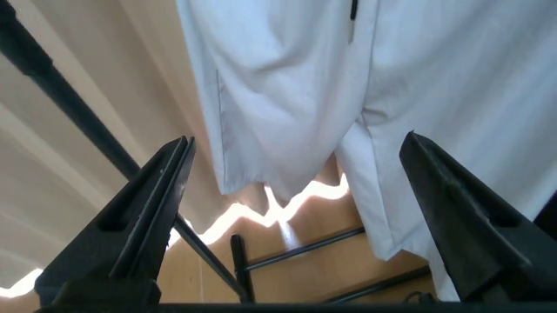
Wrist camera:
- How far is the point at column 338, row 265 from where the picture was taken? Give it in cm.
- The point at column 338, row 265 lies at roughly 81.2 centimeters from the camera.
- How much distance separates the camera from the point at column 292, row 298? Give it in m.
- From the lens, the point at column 292, row 298 is about 0.784 meters away.
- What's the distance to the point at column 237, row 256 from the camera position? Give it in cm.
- The distance between the lens and the point at column 237, row 256 is 85.6 centimeters.
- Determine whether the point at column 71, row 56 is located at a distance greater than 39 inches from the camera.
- no
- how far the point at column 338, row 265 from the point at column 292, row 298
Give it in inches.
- The distance separating the point at column 338, row 265 and the point at column 292, row 298 is roughly 6.3 inches.
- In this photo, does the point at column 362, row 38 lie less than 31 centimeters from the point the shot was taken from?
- yes
